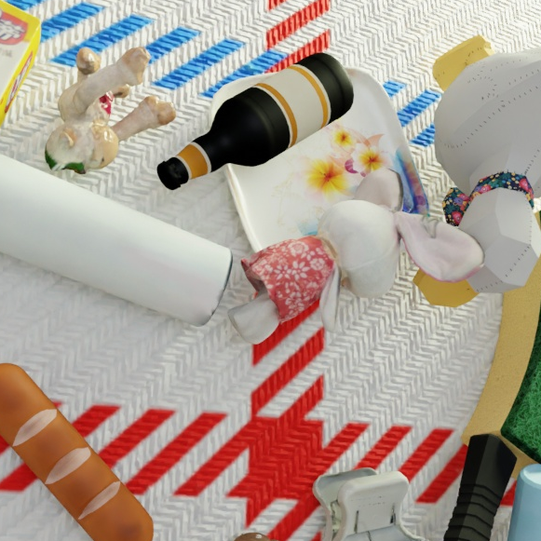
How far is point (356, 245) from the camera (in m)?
0.63
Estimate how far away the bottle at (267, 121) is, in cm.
69.6
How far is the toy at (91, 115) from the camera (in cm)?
65.2
